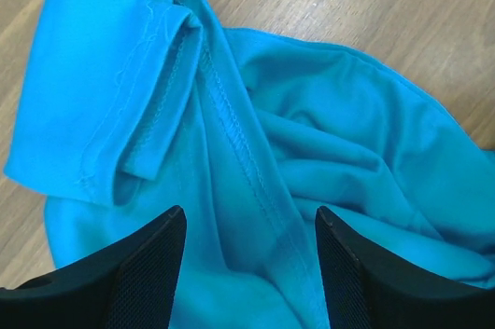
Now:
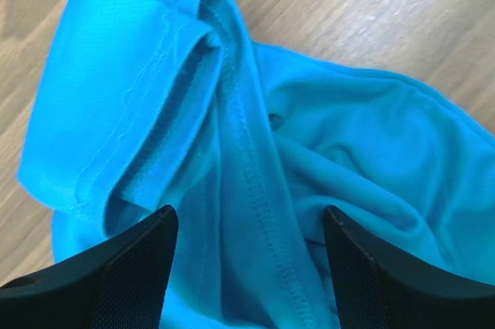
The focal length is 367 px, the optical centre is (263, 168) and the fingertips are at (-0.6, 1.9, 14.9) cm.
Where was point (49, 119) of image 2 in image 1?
[39, 109]
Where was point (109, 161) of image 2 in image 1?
[111, 135]
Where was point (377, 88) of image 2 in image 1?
[328, 58]
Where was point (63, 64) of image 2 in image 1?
[48, 57]
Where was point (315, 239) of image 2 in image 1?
[299, 193]
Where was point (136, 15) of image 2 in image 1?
[117, 6]
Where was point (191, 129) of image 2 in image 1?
[180, 103]
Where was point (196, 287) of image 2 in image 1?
[196, 247]
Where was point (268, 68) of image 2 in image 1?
[238, 46]
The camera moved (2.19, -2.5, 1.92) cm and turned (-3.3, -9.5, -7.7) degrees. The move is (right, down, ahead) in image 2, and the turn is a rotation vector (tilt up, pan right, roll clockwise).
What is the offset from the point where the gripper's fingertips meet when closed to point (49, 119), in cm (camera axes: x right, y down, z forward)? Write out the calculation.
Match in image 1: (39, 109)
Lens distortion: small
Without the rotation = (39, 109) rotated by (3.3, 9.5, 7.7) degrees = (123, 69)
Shift in x = 123 - 49 = 74 px
Pixels from centre = 123 - 263 = -140 px
Depth = (focal length × move right - pixels from centre × move ahead) / shift = (367 × 2.19 - (-140) × 1.92) / 74 = (803.73 - (-268.8)) / 74 = 1072.53 / 74 = 14.5 cm
Right of the camera ≈ -8.6 cm
Down from the camera ≈ -2.0 cm
From the fingertips = (right, down, depth) - fingertips = (-8.6, -2.0, 14.5) - (-0.6, 1.9, 14.9) = (-8.0, -3.9, -0.4) cm
Between the fingers? no
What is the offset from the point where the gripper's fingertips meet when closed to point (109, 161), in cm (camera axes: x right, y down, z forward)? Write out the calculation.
Match in image 1: (111, 135)
Lens distortion: small
Without the rotation = (111, 135) rotated by (3.3, 9.5, 7.7) degrees = (184, 101)
Shift in x = 184 - 109 = 75 px
Pixels from centre = 184 - 263 = -79 px
Depth = (focal length × move right - pixels from centre × move ahead) / shift = (367 × 2.19 - (-79) × 1.92) / 75 = (803.73 - (-151.68)) / 75 = 955.41 / 75 = 12.7 cm
Right of the camera = (x - centre x) × depth / focal length = (109 - 263) × 12.7 / 367 = -5.3 cm
Down from the camera = (y - centre y) × depth / focal length = (161 - 168) × 12.7 / 367 = -0.2 cm
From the fingertips = (right, down, depth) - fingertips = (-5.3, -0.2, 12.7) - (-0.6, 1.9, 14.9) = (-4.7, -2.1, -2.2) cm
Between the fingers? no
